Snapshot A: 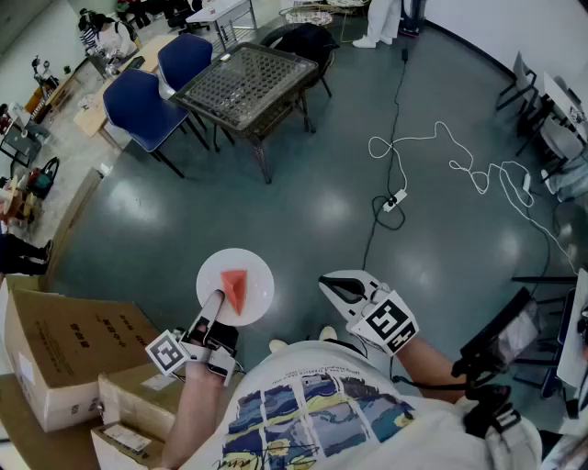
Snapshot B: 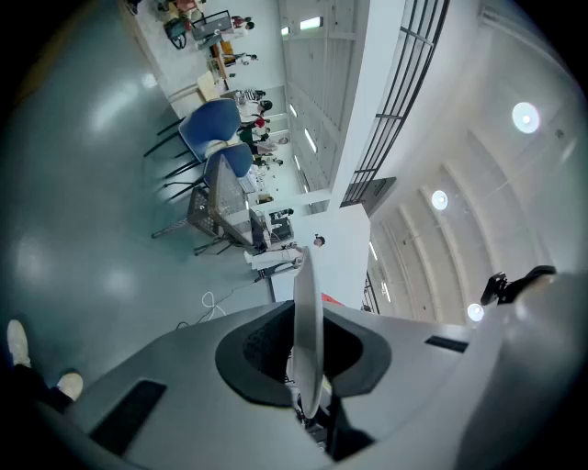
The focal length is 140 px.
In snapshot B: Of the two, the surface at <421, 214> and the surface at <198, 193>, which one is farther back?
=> Between the surface at <198, 193> and the surface at <421, 214>, the one that lies farther from the camera is the surface at <421, 214>.
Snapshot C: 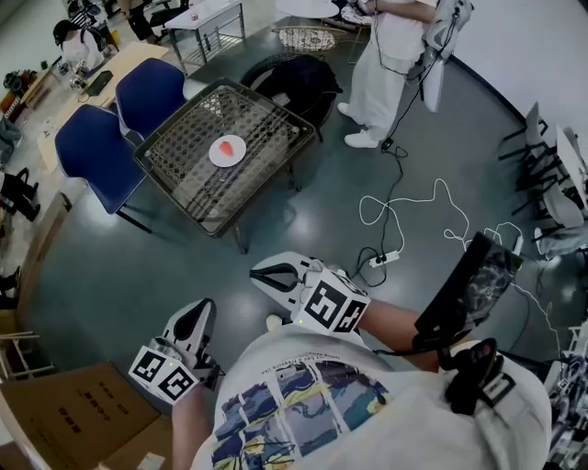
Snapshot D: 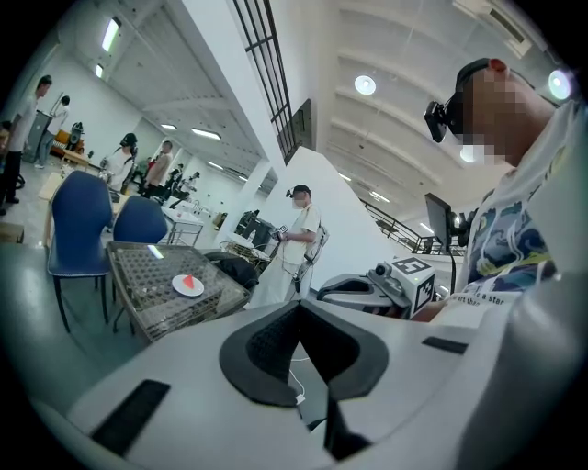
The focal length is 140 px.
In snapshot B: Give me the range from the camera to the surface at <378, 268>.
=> The surface at <378, 268> appears at a camera distance of 24.3 feet.
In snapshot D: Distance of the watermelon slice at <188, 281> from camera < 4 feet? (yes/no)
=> Yes
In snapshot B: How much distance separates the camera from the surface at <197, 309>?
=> Along the camera's viewing axis, the surface at <197, 309> is 3.5 feet out.
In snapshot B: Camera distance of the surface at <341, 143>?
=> In camera coordinates, the surface at <341, 143> has a depth of 7.4 feet.
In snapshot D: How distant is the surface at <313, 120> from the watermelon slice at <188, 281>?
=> Measured point to point, the watermelon slice at <188, 281> and the surface at <313, 120> are 17.6 feet apart.
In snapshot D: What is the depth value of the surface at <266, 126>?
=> The distance from the camera to the surface at <266, 126> comes out to 7.1 feet.
